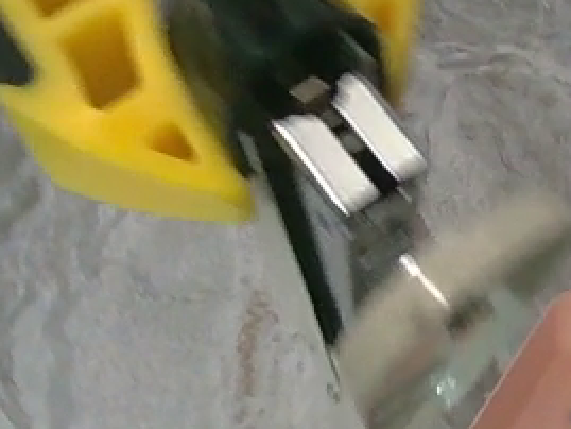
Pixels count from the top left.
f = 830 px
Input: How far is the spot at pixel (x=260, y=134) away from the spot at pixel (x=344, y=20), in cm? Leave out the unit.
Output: 2.0
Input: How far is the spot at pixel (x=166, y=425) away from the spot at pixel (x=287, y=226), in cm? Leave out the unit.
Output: 33.8
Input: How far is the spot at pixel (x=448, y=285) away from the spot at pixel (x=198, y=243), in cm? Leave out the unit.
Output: 44.9
